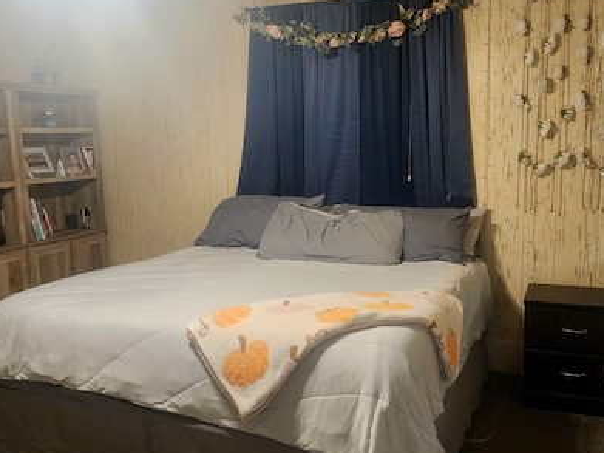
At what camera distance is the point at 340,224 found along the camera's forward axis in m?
3.35

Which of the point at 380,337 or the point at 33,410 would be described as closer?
the point at 380,337

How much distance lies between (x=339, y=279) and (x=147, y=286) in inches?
32.3

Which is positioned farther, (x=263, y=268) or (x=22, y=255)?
(x=22, y=255)

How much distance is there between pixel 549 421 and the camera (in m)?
2.82

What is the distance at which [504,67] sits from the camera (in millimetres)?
3351

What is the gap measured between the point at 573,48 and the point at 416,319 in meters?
1.90

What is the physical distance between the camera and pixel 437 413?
204 cm

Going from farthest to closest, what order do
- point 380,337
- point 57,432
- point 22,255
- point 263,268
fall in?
point 22,255 > point 263,268 > point 57,432 > point 380,337

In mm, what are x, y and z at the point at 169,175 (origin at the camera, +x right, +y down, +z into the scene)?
(-881, -338, 4370)

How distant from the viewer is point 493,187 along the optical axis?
3.45 m

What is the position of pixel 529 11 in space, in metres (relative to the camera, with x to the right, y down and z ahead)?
(1.16, -1.10, 3.26)

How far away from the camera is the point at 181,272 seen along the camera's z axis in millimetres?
3046

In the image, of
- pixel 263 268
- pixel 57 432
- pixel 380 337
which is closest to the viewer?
pixel 380 337

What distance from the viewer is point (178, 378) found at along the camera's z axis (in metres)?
2.13

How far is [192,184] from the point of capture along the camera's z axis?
14.1 feet

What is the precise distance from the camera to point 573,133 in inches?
127

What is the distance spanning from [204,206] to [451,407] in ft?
7.80

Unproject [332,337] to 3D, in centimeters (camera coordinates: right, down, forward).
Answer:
(10, 35, 199)

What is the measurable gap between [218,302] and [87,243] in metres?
2.29

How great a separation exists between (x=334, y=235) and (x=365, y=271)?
0.36 meters

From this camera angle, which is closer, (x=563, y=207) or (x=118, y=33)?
(x=563, y=207)

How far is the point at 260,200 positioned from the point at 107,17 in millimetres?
1746
